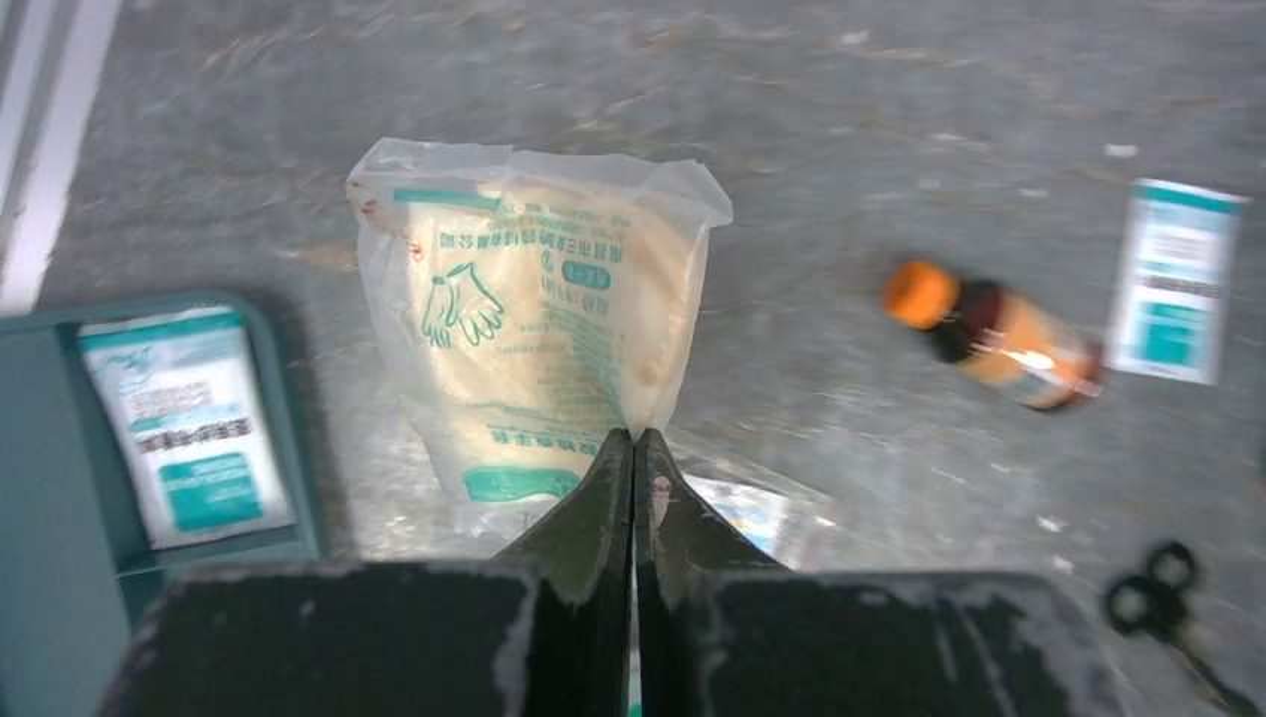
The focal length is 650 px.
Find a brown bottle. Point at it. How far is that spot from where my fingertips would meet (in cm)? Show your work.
Where the fingertips would meet: pixel (634, 441), depth: about 14.9 cm
Brown bottle: pixel (990, 332), depth: about 28.9 cm
Forward = object depth - fingertip depth = 28.9 - 14.9 = 14.0 cm
Right of the fingertips: about 15.8 cm
Down from the fingertips: about -3.1 cm
Total distance = sqrt(forward^2 + right^2 + down^2) = sqrt(14.0^2 + 15.8^2 + (-3.1)^2) = 21.3 cm
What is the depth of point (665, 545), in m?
0.081
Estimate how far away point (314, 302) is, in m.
0.284
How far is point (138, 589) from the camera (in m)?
0.268
